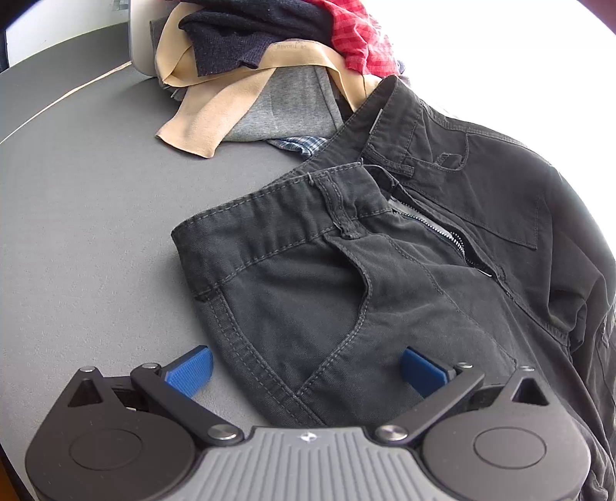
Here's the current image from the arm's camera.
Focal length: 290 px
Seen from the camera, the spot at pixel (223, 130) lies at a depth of 0.23 m.
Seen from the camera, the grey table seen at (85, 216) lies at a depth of 0.17 m.
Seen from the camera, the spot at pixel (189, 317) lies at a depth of 0.16 m.
